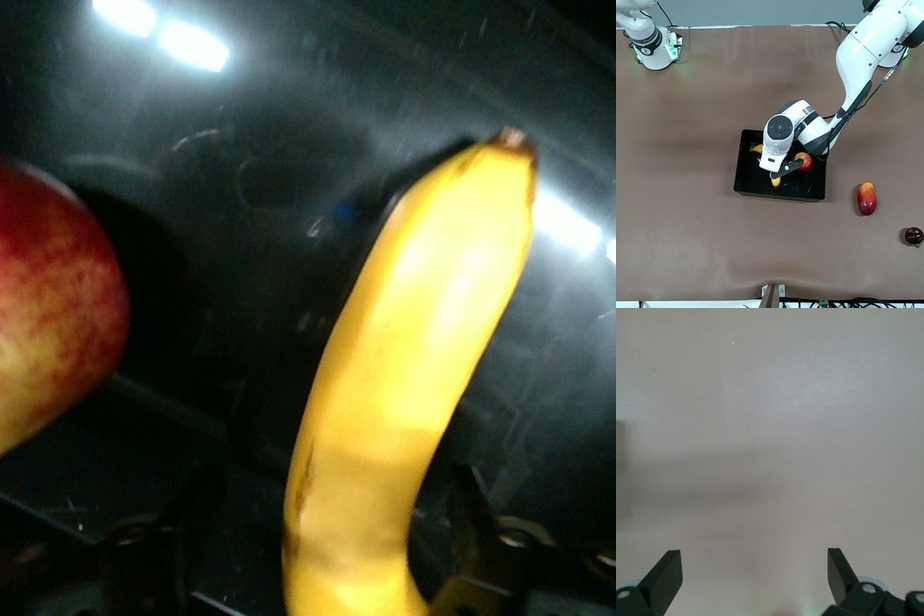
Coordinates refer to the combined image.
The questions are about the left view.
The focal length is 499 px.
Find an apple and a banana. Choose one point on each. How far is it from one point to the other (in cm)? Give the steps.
Apple: at (23, 334), depth ≈ 9.4 cm
Banana: at (402, 386), depth ≈ 11.2 cm
Offset across the image ≈ 7.4 cm
Depth offset = 11.2 − 9.4 = 1.8 cm
Total distance = √(offset across the image² + depth offset²) = √(7.4² + 1.8²) = 7.6 cm
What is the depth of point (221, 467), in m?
0.151
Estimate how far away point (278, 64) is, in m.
0.136
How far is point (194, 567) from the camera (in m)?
0.127
